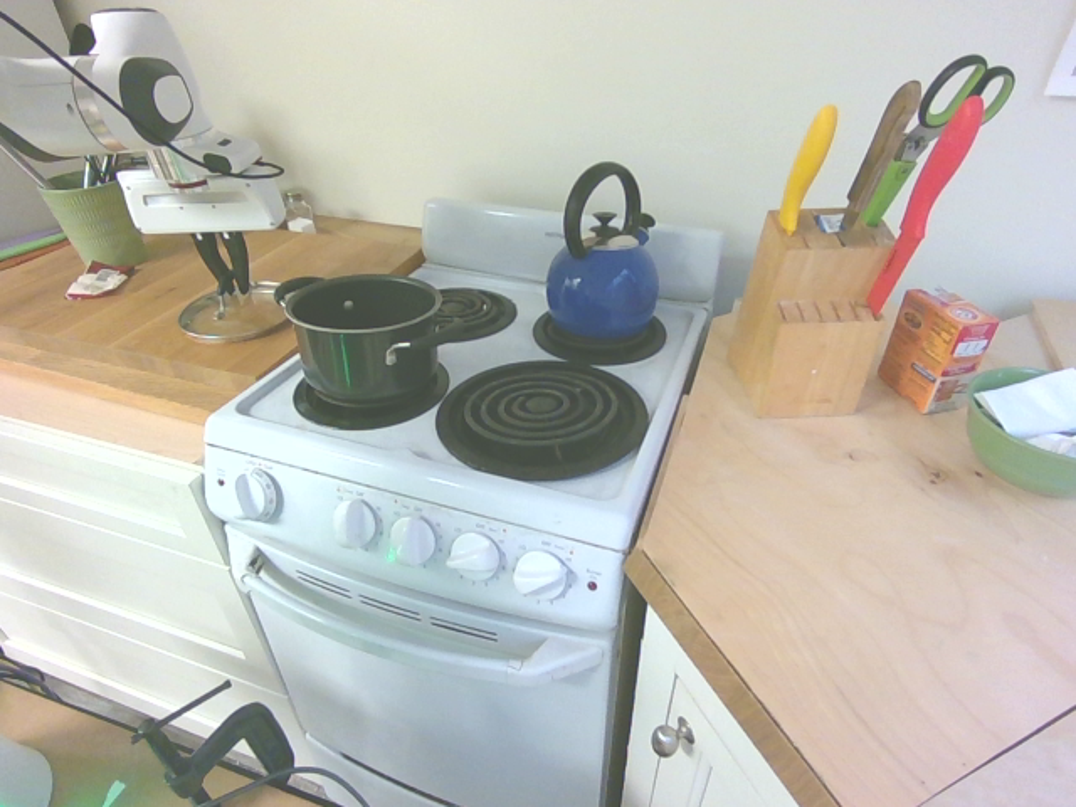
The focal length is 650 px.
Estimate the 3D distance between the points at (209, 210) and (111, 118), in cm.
18.3
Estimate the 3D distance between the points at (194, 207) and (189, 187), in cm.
3.5
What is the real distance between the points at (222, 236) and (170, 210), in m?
0.066
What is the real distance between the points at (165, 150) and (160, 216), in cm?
11.1
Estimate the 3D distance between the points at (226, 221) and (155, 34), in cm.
21.3
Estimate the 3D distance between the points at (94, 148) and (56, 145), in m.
0.035
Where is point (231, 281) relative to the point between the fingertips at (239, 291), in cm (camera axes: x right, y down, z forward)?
-1.0, -1.4, -0.4
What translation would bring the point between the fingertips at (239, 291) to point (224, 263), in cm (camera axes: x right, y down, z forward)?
-1.2, -3.7, -1.9
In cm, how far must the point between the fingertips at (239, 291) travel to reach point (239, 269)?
4.5
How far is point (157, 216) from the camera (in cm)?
85.0
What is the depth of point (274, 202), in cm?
83.6
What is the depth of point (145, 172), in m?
0.830
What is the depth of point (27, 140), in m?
0.675
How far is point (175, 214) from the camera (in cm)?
84.6
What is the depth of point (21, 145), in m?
0.679
